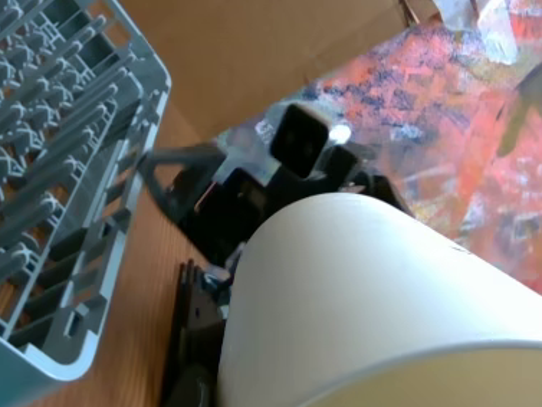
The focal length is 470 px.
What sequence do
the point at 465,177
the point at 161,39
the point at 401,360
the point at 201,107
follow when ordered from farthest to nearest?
the point at 465,177 → the point at 201,107 → the point at 161,39 → the point at 401,360

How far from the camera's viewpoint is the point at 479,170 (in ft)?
3.438

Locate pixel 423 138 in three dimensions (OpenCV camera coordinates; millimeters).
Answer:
(306, -131, 997)

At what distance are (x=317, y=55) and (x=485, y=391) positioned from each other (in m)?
0.840

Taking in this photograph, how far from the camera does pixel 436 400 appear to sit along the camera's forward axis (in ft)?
0.377

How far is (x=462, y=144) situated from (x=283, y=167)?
31.05 inches

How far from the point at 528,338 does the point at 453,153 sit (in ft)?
3.357

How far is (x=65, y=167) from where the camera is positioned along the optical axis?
1.094 ft

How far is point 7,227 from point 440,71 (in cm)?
86.1

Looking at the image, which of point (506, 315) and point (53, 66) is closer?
point (506, 315)

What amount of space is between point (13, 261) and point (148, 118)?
11.72 inches

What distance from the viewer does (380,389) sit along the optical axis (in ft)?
0.403

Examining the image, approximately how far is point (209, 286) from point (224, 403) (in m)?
0.528

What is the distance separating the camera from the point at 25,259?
248 mm

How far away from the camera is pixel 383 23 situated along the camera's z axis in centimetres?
88.7

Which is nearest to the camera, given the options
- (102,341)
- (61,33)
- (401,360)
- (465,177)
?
(401,360)

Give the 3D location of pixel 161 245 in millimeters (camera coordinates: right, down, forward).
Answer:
(-142, 54, 593)

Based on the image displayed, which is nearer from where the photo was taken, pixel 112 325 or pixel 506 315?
pixel 506 315

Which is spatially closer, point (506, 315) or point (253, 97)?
point (506, 315)

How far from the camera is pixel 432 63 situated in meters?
0.938

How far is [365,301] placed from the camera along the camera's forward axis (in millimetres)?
75

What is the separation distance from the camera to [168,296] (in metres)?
0.549

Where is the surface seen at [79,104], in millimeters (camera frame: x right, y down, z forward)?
(-218, -113, 514)
